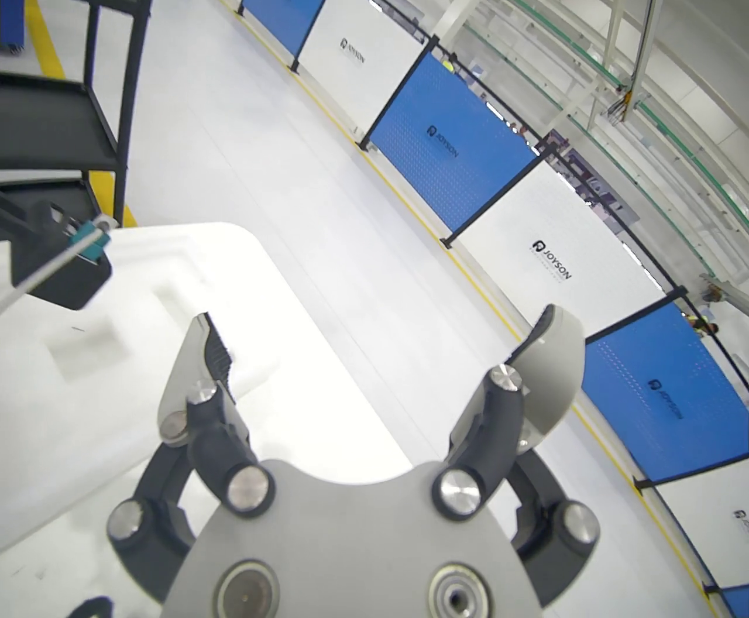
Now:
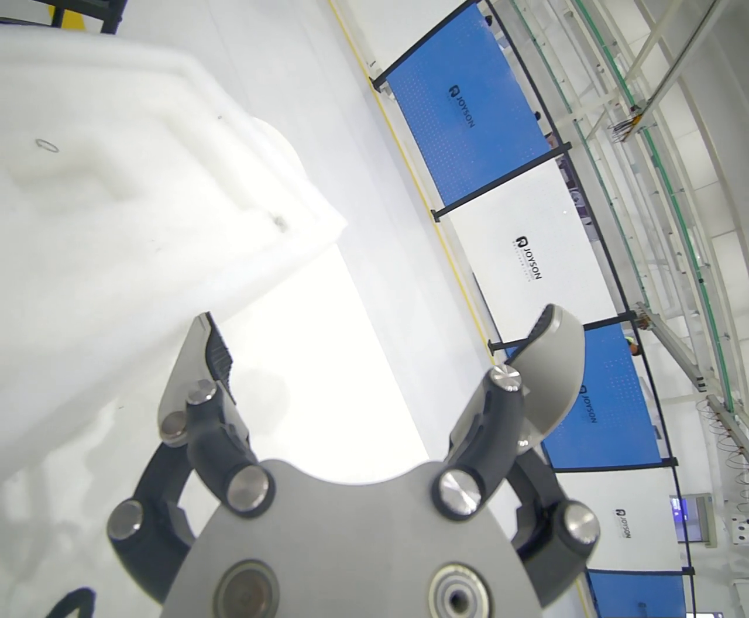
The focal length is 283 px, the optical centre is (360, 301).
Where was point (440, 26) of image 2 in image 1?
[406, 80]
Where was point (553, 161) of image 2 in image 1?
[545, 164]
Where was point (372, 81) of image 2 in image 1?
[358, 144]
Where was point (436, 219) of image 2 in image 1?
[448, 246]
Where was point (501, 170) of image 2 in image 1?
[497, 185]
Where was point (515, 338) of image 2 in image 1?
hidden
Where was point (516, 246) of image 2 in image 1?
[534, 252]
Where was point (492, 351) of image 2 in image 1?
hidden
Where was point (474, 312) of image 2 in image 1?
[512, 329]
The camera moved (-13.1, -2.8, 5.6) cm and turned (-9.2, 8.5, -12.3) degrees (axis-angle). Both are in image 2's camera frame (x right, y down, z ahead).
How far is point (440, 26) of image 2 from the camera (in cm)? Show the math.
Same point in image 1: (406, 80)
Lens distortion: too large to triangulate
Depth ~ 229.2 cm
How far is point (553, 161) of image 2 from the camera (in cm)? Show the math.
Same point in image 1: (545, 164)
Lens distortion: too large to triangulate
Depth ~ 217.1 cm
